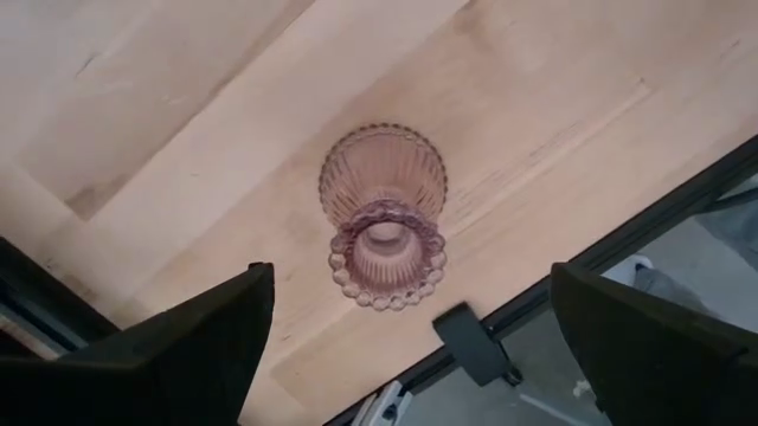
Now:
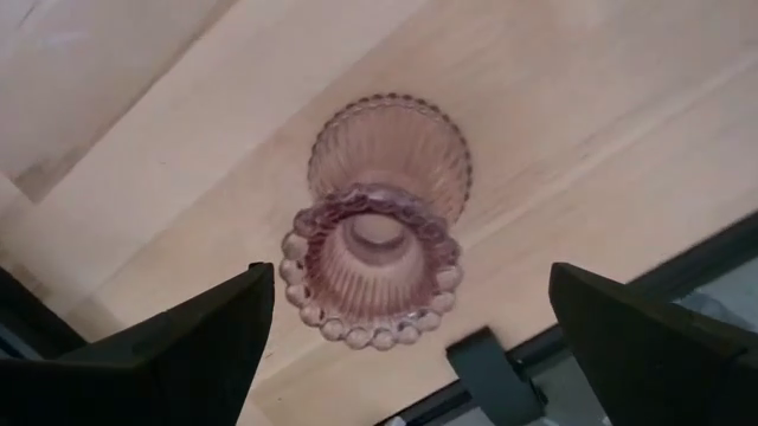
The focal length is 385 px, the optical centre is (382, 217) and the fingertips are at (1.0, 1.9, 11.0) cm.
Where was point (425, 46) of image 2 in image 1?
[408, 86]
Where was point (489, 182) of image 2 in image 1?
[461, 188]
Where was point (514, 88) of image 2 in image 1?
[477, 116]
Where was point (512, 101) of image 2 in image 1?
[475, 126]
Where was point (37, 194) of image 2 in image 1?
[86, 213]
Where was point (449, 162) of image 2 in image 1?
[431, 175]
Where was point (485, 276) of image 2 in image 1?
[463, 258]
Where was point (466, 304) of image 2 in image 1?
[449, 279]
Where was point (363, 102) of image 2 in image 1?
[361, 131]
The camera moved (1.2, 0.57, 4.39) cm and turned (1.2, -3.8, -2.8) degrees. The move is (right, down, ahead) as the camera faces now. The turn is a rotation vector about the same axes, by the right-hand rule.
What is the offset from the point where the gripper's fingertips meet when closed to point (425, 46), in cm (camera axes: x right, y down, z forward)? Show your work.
Same point in image 1: (408, 86)
Lens distortion: small
With the camera's turn undone = (408, 86) rotated by (-1.2, 3.8, 2.8) degrees = (440, 96)
Shift in y = 96 − 46 = 50 px
Pixels from centre = 96 − 217 = -121 px
Depth = (focal length × move down − pixels from centre × move ahead) ÷ shift = (385 × 0.57 − (-121) × 4.39) ÷ 50 = (219.45 − (-531.19)) ÷ 50 = 750.64 ÷ 50 = 15.0 cm
Right of the camera = (x − centre x) × depth ÷ focal length = (425 − 382) × 15.0 ÷ 385 = 1.7 cm
Down from the camera = (y − centre y) × depth ÷ focal length = (46 − 217) × 15.0 ÷ 385 = -6.7 cm
From the fingertips = (right, down, depth) − fingertips = (1.7, -6.7, 15.0) − (1.0, 1.9, 11.0) = (0.7, -8.6, 4.0) cm
Between the fingers? no
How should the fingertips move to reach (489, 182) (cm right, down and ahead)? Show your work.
Same point in image 1: (461, 188)
Lens distortion: small
With the camera's turn undone = (461, 188) rotated by (-1.2, 3.8, 2.8) degrees = (489, 200)
Shift in y = 200 − 182 = 18 px
Pixels from centre = 200 − 217 = -17 px
Depth = (focal length × move down − pixels from centre × move ahead) ÷ shift = (385 × 0.57 − (-17) × 4.39) ÷ 18 = (219.45 − (-74.63)) ÷ 18 = 294.08 ÷ 18 = 16.3 cm
Right of the camera = (x − centre x) × depth ÷ focal length = (489 − 382) × 16.3 ÷ 385 = 4.5 cm
Down from the camera = (y − centre y) × depth ÷ focal length = (182 − 217) × 16.3 ÷ 385 = -1.5 cm
From the fingertips = (right, down, depth) − fingertips = (4.5, -1.5, 16.3) − (1.0, 1.9, 11.0) = (3.5, -3.4, 5.3) cm
Between the fingers? no
